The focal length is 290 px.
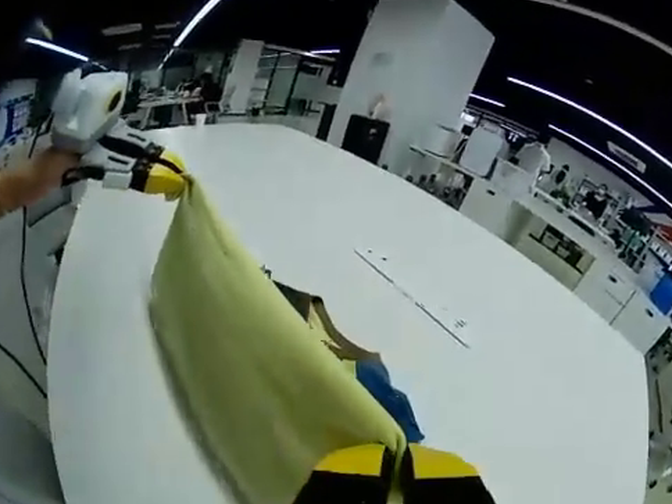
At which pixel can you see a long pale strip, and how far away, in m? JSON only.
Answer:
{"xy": [413, 296], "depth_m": 0.480}

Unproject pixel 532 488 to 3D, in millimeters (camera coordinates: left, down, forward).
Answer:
(-218, 267, 197)

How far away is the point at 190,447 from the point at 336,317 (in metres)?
0.26

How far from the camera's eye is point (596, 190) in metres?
3.70

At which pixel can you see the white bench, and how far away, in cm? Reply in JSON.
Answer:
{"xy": [515, 354], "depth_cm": 39.8}

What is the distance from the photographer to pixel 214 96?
4.55 meters

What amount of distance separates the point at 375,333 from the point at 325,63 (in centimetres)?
570.5

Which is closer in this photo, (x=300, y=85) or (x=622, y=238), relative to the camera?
(x=622, y=238)

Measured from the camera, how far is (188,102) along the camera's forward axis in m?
4.26

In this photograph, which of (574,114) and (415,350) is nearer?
(415,350)

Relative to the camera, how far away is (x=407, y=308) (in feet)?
1.47

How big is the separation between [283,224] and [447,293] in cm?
35.6

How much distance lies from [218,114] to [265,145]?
4621 millimetres

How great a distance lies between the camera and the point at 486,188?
2.13 meters

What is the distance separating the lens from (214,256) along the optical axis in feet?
0.66

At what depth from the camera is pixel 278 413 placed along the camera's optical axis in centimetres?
13.9

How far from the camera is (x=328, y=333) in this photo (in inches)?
14.08

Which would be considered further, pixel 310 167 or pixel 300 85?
pixel 300 85

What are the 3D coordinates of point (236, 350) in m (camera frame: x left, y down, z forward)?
(0.063, 0.057, 0.166)
